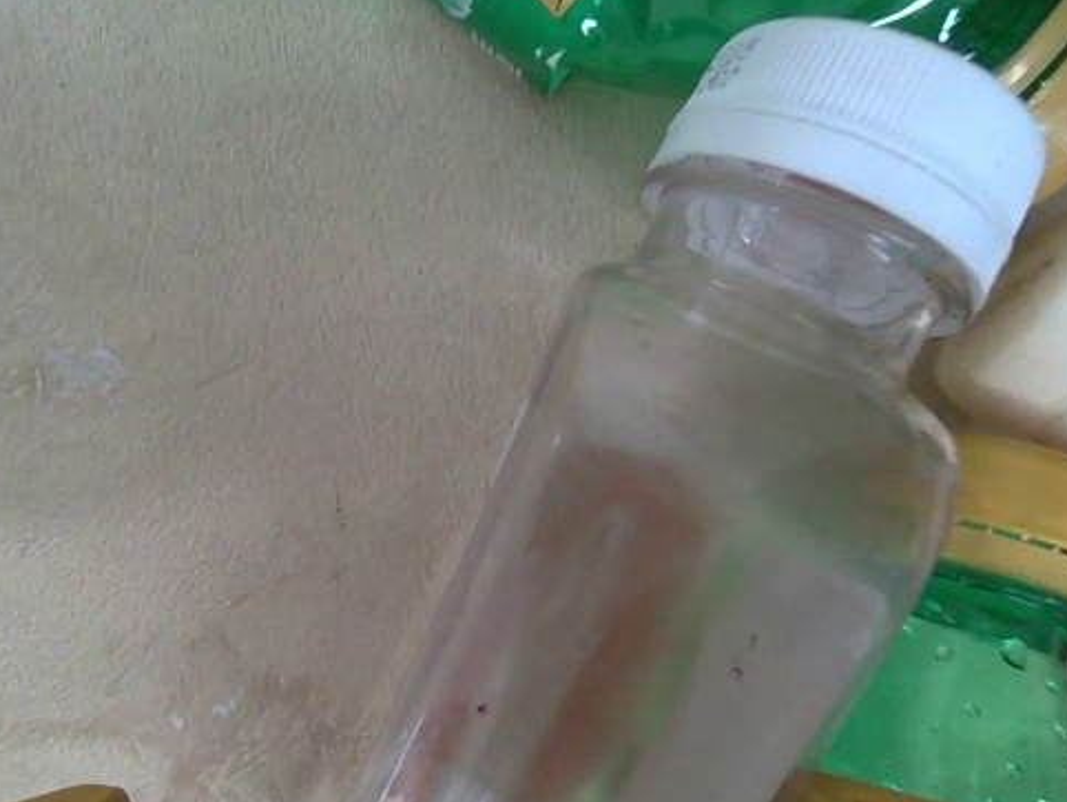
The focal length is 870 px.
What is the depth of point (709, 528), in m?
0.090
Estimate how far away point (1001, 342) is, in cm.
11.0
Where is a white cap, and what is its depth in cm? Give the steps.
Position in the image: (853, 129)
Opposite edges: (707, 73), (1033, 199)
Apparent size = √((1033 − 707)² + (199 − 73)²) = 350 px
True size ≈ 3.7 cm
Depth = focal length × true size ÷ apparent size = 870 × 3.7 ÷ 350 = 9.2 cm
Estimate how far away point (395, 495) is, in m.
0.144
